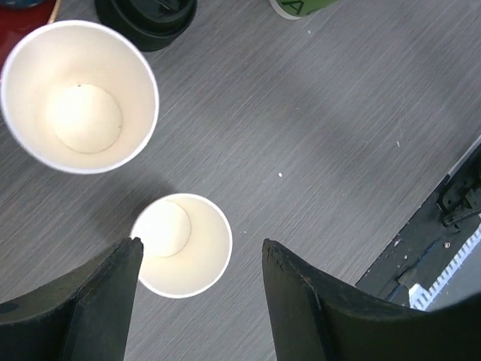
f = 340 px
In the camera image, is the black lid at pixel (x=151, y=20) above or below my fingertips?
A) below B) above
B) above

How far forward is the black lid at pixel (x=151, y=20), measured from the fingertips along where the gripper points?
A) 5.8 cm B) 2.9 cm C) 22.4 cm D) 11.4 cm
C) 22.4 cm

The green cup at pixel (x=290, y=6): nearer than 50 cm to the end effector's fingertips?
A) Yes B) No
A) Yes

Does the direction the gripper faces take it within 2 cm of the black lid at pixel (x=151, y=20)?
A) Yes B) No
B) No

